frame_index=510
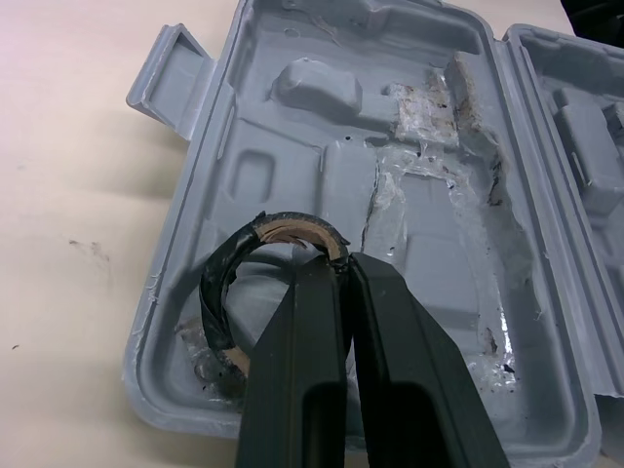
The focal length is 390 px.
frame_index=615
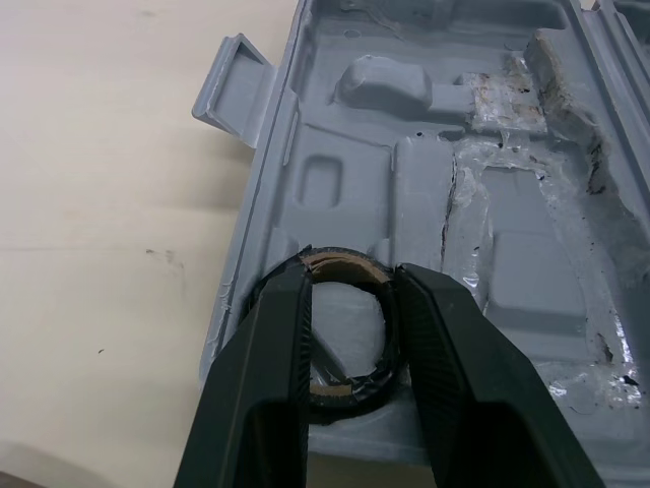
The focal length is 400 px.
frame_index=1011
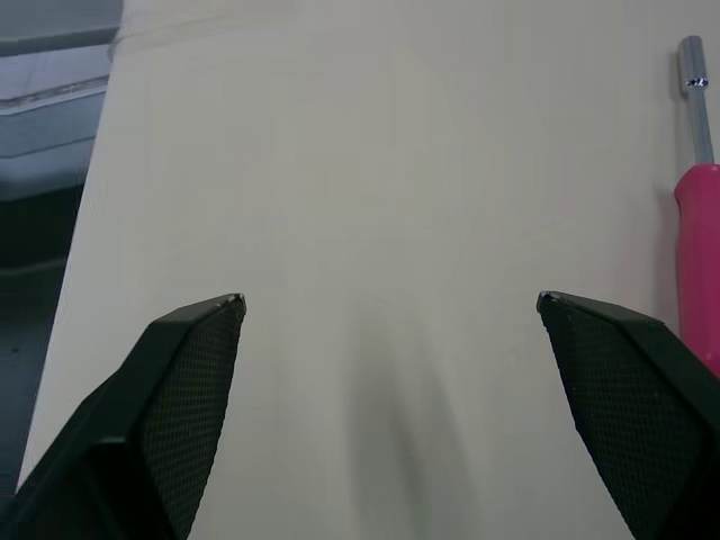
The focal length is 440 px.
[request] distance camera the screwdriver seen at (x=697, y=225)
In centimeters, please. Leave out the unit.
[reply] 15.5
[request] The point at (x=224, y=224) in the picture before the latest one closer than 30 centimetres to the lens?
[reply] yes
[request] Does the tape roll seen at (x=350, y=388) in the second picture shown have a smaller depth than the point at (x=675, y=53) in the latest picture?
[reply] yes
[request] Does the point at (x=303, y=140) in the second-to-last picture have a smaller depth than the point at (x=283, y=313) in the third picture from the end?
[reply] no
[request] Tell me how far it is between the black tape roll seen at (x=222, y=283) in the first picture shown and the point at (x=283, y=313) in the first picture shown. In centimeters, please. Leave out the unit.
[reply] 2.8
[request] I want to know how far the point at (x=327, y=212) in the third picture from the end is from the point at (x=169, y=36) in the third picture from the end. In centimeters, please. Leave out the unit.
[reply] 7.8
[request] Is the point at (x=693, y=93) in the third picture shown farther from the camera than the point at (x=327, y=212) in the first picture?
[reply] yes
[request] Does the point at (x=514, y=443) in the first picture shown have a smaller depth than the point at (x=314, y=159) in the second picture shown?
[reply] yes
